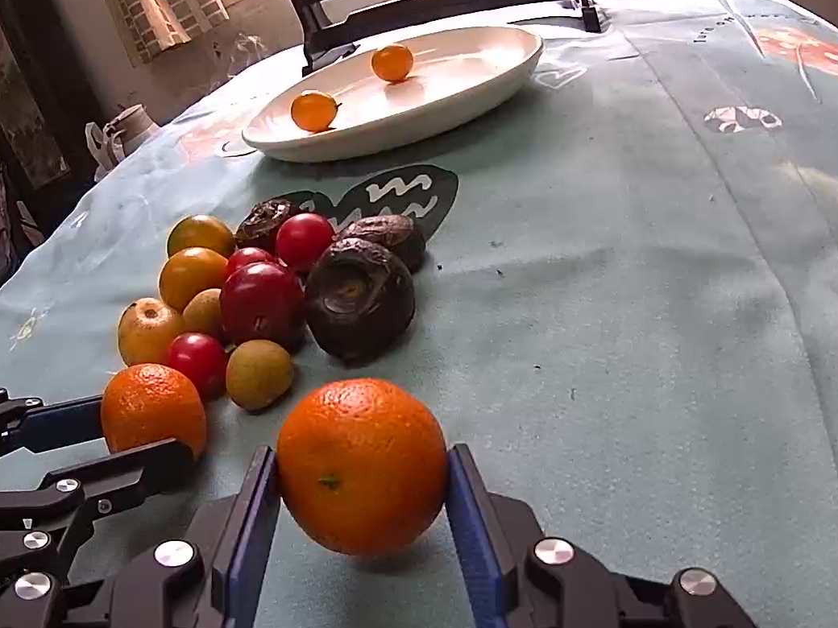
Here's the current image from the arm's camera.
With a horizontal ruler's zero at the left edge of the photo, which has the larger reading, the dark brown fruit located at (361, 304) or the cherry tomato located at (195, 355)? The dark brown fruit.
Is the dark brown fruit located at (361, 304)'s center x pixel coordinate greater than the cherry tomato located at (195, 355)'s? Yes.
